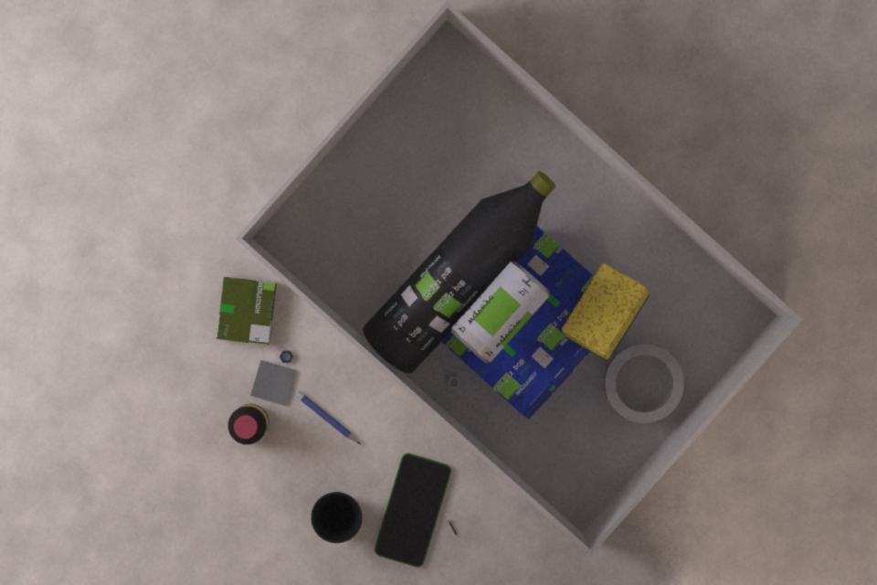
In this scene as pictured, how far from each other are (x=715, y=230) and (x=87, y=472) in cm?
89.5

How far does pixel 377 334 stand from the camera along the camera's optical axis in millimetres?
3978

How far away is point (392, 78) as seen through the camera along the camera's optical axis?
403.6 centimetres

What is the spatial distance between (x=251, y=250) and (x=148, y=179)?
0.927 ft

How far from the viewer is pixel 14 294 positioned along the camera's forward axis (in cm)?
410.0

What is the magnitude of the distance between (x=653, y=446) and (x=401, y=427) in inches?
13.24

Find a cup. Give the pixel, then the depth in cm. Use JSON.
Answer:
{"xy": [336, 517], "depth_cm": 410.1}

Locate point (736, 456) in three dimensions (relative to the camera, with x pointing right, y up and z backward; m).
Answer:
(0.397, -0.218, -4.104)

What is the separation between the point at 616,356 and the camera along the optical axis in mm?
4050

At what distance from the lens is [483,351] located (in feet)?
12.808

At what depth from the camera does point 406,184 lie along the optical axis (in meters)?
4.094

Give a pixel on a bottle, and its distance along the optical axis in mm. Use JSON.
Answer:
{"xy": [457, 274], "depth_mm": 3933}

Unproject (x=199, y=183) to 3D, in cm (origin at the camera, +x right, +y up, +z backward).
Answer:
(-31.7, 14.5, -409.7)

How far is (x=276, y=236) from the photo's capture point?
4.095 meters

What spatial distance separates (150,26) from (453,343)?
584 millimetres

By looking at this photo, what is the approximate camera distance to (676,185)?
409.7 cm
